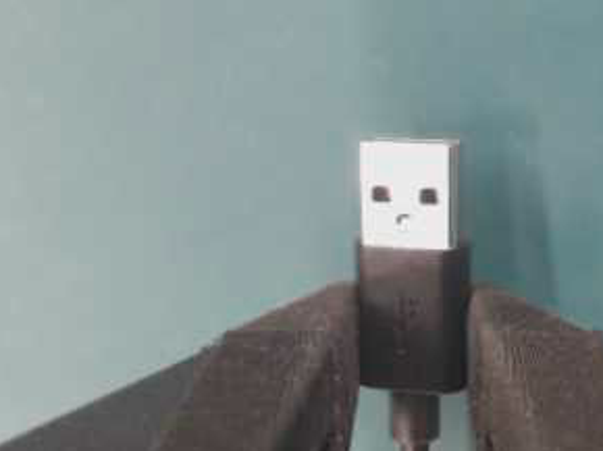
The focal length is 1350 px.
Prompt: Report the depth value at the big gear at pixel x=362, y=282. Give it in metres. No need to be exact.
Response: Not in the image.

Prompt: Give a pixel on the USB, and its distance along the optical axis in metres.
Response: x=410, y=215, 0.16 metres

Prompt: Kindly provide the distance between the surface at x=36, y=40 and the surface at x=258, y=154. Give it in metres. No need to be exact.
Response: 0.03

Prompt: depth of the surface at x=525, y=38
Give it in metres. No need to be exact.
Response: 0.17

